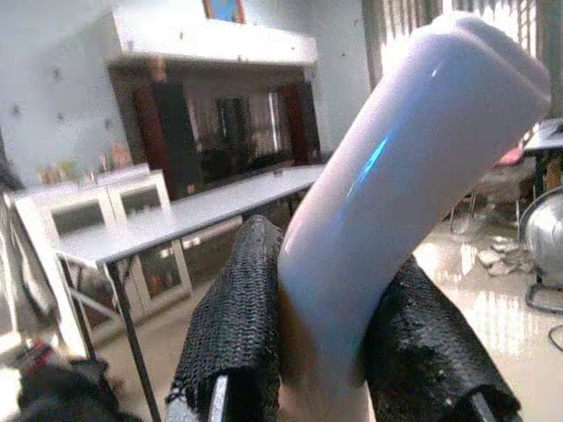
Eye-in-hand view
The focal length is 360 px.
| the spot at pixel (x=344, y=263) distance from viewpoint (m) | 0.065 |
| distance from camera to the spot at pixel (x=331, y=309) (m) | 0.067 |
| camera proximity the spot at pixel (x=398, y=280) vs the spot at pixel (x=107, y=258) | spot at pixel (x=398, y=280) |
| the spot at pixel (x=319, y=207) observed depth (m) | 0.068 |
| viewer distance to the spot at pixel (x=391, y=118) (m) | 0.063 |
